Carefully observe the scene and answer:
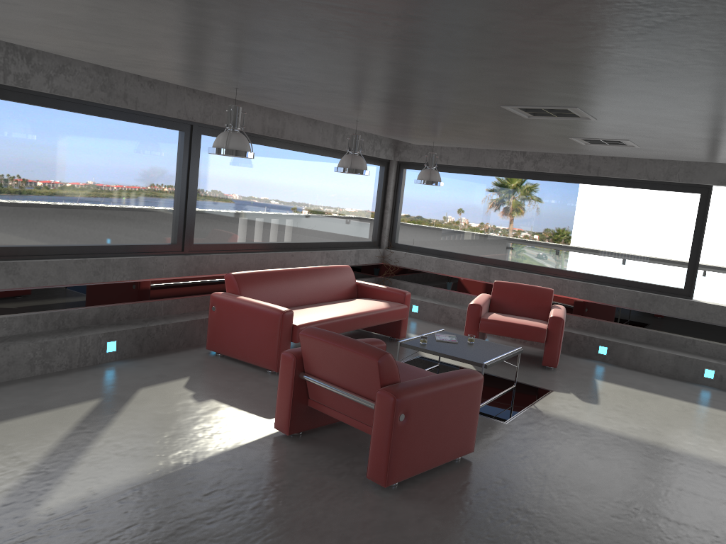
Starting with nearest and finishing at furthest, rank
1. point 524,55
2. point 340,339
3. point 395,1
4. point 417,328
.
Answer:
point 395,1, point 524,55, point 340,339, point 417,328

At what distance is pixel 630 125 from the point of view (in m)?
4.92

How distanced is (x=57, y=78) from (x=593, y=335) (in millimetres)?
7075

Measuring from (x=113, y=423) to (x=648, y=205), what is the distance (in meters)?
7.20

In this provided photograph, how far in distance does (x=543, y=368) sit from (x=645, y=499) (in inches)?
132

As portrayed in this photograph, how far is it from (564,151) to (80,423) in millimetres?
5962

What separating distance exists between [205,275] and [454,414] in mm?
3982

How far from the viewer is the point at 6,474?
12.4ft

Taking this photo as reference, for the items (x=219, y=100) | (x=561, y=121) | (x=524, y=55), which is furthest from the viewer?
(x=219, y=100)

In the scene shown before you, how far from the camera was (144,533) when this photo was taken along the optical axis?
3.32 m

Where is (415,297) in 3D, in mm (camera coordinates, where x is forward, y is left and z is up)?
(10097, -848, -416)

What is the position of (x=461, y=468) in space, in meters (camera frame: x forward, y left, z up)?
(4.56, -0.71, -1.43)

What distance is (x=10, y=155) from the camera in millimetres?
5488

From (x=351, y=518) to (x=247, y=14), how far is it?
2792 millimetres

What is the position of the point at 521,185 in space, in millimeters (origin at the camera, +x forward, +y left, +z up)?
(9491, -2392, 1311)

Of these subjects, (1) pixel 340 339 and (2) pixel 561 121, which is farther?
(2) pixel 561 121

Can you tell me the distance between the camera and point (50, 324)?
5.89 meters

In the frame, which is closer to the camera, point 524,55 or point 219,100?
point 524,55

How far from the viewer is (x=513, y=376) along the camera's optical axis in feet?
23.6

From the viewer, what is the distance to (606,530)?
3.89 metres

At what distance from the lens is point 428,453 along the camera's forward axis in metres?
4.31

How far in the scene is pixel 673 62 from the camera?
9.38 feet

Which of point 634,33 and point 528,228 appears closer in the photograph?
point 634,33
